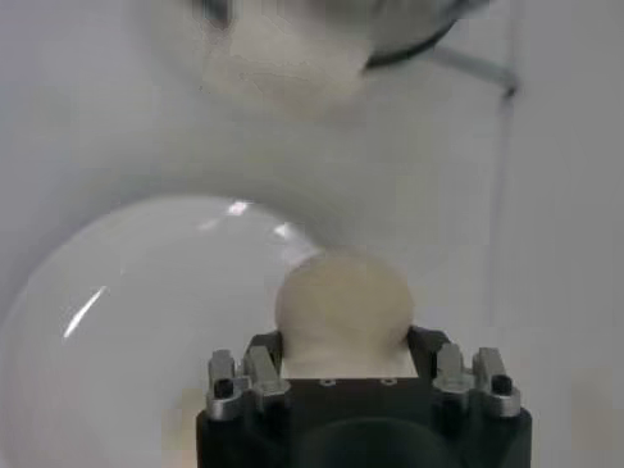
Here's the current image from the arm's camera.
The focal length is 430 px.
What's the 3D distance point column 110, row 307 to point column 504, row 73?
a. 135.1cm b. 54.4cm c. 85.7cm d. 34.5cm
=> b. 54.4cm
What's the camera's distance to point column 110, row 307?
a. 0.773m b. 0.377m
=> b. 0.377m
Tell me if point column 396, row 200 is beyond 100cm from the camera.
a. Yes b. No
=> b. No
